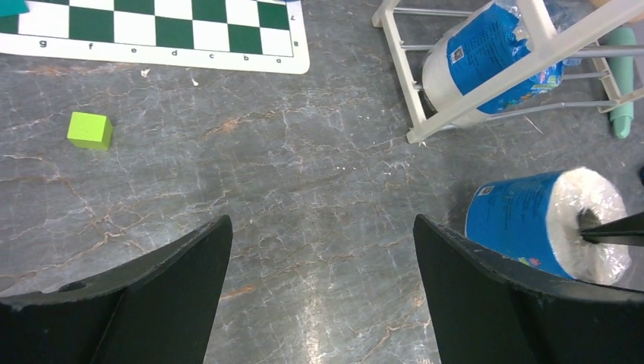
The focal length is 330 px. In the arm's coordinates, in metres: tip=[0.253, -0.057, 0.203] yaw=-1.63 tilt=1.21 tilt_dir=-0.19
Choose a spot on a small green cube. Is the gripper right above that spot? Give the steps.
Small green cube: pixel (90, 130)
Going straight down, the gripper lands at: (259, 257)
Gap right in the image ≈ -0.154 m
Gap up in the image ≈ 0.099 m
Image right, in the arm's axes = (cos(yaw), sin(yaw)) = (cos(-1.63), sin(-1.63)) = (-0.059, -0.998)
Image up, in the arm's axes = (-sin(yaw), cos(yaw)) = (0.998, -0.059)
Move = gap right · image right + gap up · image up = -0.154 · (-0.059, -0.998) + 0.099 · (0.998, -0.059) = (0.108, 0.148) m
Target = tip + move = (0.253, -0.057) + (0.108, 0.148) = (0.361, 0.091) m
Distance to move = √(0.108² + 0.148²) = 0.183 m
Lined up (within 0.02 m)? 0.183 ≥ 0.02, so no
